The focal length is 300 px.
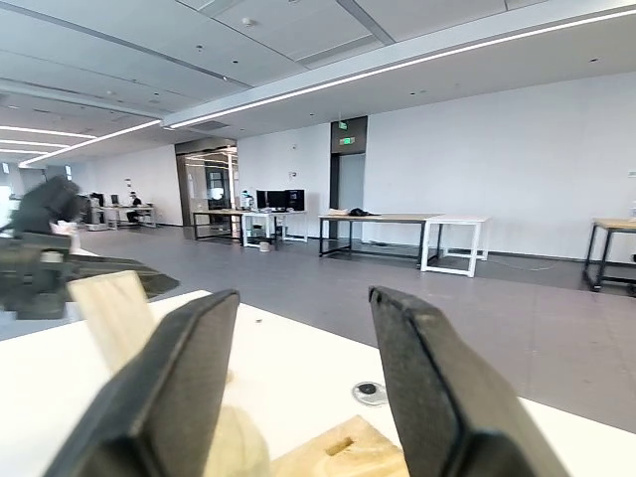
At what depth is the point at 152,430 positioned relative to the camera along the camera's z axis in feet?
0.178

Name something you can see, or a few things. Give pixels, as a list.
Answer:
- seat board (343, 460)

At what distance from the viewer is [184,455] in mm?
63

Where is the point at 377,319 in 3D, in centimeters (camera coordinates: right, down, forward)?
(2.0, 1.9, 9.6)

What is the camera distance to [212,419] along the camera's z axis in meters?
0.076

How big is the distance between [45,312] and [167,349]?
248mm

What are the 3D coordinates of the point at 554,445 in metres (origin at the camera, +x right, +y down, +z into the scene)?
(0.245, 0.191, 0.305)

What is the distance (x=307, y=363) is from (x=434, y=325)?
0.414m

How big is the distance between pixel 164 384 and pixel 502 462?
0.062 metres

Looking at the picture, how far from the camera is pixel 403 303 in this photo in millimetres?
78

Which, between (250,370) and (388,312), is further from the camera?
(250,370)

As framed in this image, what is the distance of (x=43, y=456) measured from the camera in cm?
31.7

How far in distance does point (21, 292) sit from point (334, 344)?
15.46 inches

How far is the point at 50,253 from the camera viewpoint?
0.766 feet

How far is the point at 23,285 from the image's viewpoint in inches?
8.82

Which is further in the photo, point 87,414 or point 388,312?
point 388,312

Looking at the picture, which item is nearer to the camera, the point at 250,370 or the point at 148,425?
the point at 148,425

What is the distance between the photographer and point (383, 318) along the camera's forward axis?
8.9cm
